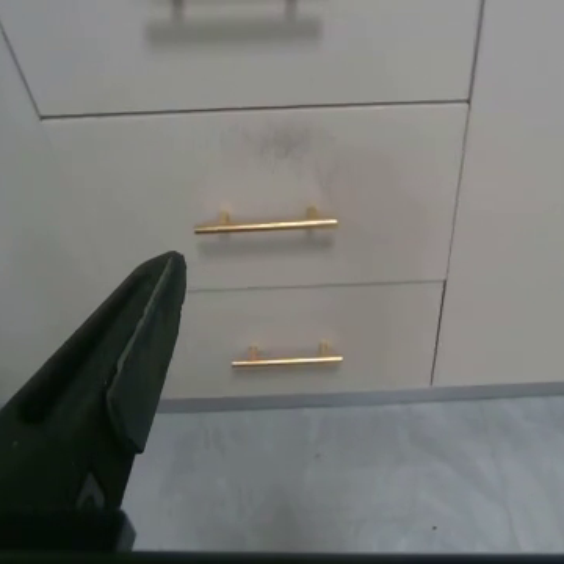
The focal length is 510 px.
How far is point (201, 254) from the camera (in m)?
0.601
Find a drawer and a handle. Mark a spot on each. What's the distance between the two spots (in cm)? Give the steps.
Drawer: at (116, 55), depth ≈ 44.3 cm
Handle: at (314, 221), depth ≈ 55.9 cm
Gap in the image plane ≈ 21.1 cm
Depth gap = 55.9 − 44.3 = 11.6 cm
Distance = √(gap in the image plane² + depth gap²) = √(21.1² + 11.6²) = 24.1 cm
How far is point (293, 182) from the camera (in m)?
0.537
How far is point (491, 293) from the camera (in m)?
0.664
